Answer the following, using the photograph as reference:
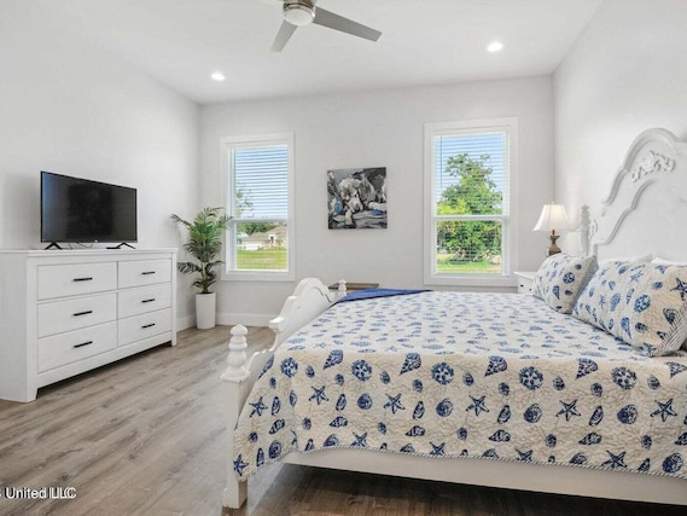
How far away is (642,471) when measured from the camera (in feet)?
3.94

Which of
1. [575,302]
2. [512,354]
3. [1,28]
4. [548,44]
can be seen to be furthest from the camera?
[548,44]

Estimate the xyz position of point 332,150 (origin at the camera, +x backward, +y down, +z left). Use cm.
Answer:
(-443, -129, 13)

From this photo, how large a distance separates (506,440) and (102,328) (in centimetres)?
312

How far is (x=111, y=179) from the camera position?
11.9 ft

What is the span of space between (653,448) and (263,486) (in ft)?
4.83

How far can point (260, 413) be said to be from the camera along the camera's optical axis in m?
1.43

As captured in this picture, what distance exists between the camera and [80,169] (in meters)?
3.31

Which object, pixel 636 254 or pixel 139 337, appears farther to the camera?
pixel 139 337

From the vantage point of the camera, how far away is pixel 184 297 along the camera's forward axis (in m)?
4.63

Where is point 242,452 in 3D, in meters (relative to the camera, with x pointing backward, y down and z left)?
(-1.41, 0.74, 0.38)

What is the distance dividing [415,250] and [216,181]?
106 inches

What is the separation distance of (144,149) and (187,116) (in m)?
0.89

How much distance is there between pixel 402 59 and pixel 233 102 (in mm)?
2259

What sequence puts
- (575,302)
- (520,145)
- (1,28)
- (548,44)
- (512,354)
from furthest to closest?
(520,145)
(548,44)
(1,28)
(575,302)
(512,354)

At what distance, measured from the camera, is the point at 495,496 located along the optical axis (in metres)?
1.51

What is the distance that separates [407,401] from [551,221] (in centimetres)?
260

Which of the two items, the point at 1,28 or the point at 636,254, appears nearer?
the point at 636,254

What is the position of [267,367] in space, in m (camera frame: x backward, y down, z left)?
(-1.46, 0.43, 0.30)

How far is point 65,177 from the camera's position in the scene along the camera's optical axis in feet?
9.87

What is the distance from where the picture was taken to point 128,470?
5.68 ft

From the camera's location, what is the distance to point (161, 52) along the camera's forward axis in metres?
3.56
